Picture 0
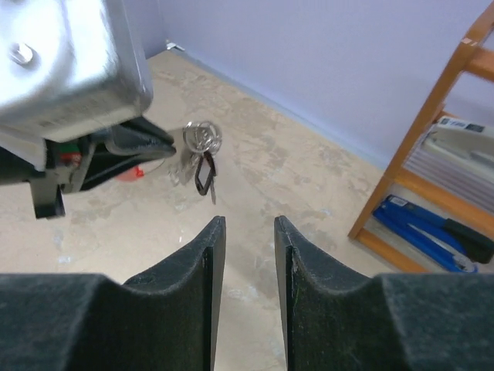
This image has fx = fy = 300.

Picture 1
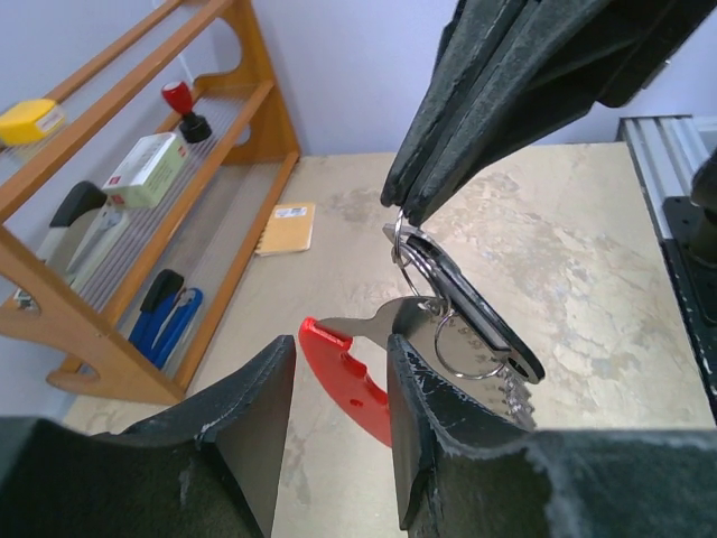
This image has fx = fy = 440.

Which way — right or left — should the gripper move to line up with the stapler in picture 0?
right

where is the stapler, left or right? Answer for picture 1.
left

